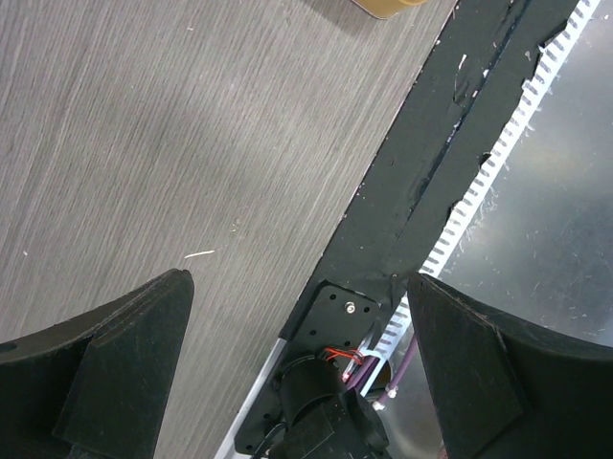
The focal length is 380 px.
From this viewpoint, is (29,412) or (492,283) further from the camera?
(492,283)

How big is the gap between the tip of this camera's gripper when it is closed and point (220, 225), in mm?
177

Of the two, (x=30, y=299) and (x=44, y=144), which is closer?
(x=44, y=144)

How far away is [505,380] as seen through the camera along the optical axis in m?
0.079

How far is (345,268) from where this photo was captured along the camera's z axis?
1.164ft

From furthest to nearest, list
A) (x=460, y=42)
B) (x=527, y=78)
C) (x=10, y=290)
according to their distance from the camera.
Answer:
(x=527, y=78)
(x=460, y=42)
(x=10, y=290)

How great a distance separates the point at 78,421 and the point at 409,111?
0.320m

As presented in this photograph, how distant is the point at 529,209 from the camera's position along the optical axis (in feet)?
1.292

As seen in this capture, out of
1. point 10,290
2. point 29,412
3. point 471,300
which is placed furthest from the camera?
point 10,290

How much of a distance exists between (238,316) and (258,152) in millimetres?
147

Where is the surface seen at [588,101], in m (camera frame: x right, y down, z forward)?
(0.283, -0.131, 0.374)

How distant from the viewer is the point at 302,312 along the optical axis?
1.178 ft

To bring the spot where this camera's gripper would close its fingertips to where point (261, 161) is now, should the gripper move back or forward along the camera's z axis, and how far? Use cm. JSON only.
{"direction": "forward", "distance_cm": 15.5}

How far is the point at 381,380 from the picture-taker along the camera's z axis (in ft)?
1.350

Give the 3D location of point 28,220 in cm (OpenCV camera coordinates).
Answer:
(-20.2, -0.8, 27.0)

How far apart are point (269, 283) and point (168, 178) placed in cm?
12.5

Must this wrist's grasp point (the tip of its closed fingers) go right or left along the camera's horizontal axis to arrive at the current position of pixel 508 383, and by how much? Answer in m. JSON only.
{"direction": "right", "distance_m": 0.045}

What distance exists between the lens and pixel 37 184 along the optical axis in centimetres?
26.5

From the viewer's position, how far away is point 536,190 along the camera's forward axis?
38.9 cm

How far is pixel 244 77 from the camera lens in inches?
11.09

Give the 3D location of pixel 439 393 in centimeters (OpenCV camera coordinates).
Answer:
(4.1, 5.1, 11.7)

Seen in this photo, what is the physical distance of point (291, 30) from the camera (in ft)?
0.920

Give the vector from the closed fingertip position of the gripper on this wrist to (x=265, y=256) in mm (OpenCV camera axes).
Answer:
(-33, 4, 181)

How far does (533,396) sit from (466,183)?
1.059ft

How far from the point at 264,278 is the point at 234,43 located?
0.191 meters

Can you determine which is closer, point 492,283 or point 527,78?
point 527,78

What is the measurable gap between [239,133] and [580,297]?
450 mm
